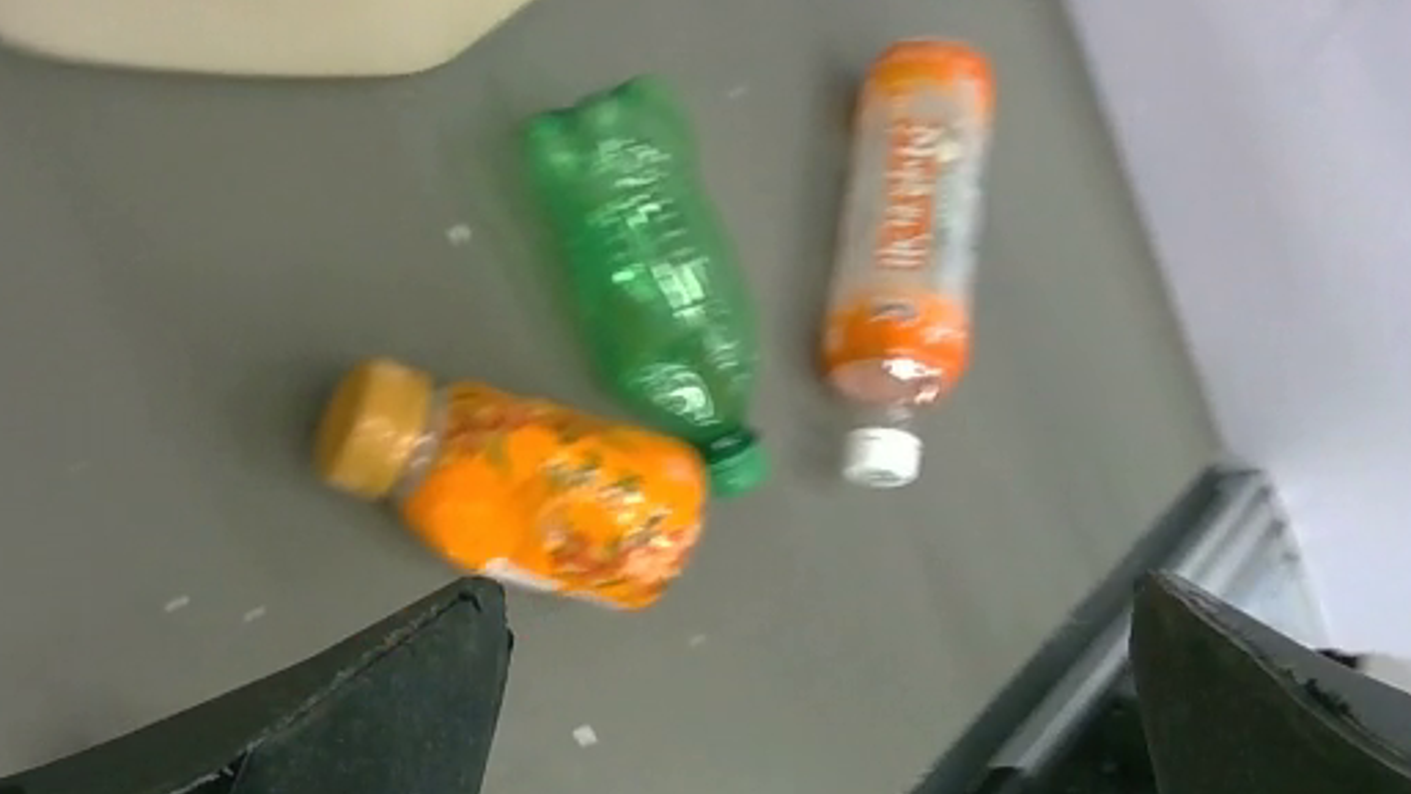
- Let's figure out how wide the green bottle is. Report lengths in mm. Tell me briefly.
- Close to 62 mm.
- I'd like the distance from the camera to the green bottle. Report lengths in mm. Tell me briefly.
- It's roughly 382 mm from the lens.
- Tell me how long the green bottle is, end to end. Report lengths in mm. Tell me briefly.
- 154 mm or so.
